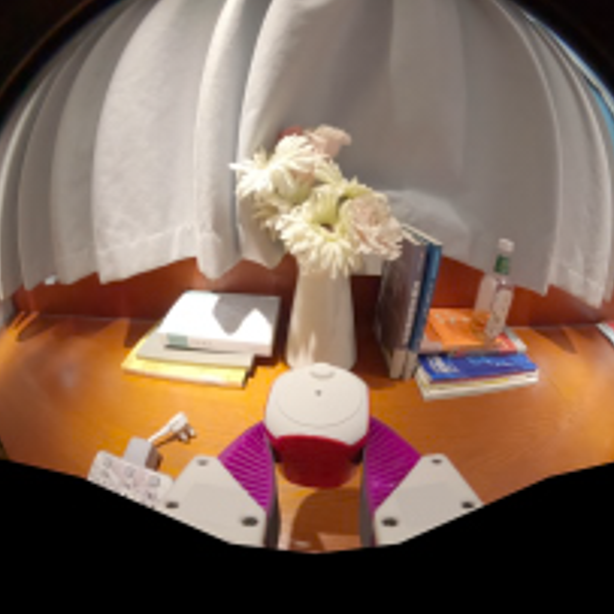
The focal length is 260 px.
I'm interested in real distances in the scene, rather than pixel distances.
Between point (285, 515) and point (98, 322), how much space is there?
75.3cm

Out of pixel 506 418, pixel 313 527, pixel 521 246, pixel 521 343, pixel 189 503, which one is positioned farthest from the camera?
pixel 521 343

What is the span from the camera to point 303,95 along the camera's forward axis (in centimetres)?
33.3

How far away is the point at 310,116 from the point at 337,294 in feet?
1.044

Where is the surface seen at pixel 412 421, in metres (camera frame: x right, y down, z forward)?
(0.159, 0.172, 0.349)

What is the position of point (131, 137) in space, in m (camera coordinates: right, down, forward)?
(-0.327, -0.315, 0.321)

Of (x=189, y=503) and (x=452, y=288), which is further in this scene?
(x=452, y=288)

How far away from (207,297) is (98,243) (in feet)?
0.884

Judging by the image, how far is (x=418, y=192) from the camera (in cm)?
47.1

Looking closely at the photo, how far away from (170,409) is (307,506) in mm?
264

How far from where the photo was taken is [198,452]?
303 millimetres

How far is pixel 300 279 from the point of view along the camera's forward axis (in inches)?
16.23

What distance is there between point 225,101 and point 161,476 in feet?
1.664

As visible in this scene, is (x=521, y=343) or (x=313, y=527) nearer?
(x=313, y=527)

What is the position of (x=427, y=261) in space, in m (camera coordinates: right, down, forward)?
(0.169, -0.065, 0.342)

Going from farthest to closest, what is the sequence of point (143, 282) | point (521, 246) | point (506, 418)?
point (143, 282)
point (521, 246)
point (506, 418)

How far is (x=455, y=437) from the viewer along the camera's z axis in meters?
0.311

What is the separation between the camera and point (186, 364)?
1.446 feet

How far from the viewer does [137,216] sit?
40.2 centimetres

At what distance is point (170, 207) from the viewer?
452mm

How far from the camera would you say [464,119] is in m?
0.370

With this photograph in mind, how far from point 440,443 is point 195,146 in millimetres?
561
